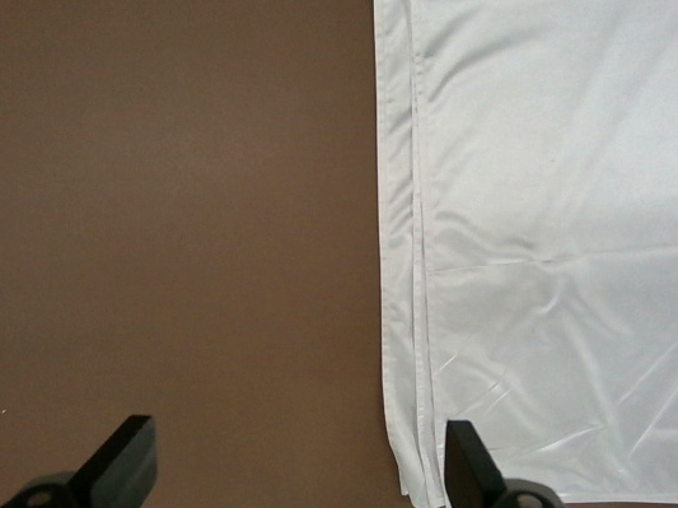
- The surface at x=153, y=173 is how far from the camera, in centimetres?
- 60.9 centimetres
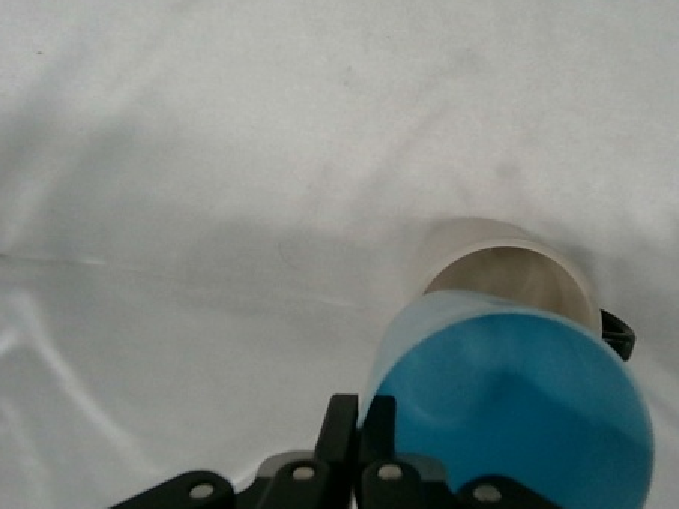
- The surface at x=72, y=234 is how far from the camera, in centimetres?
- 36.3 centimetres
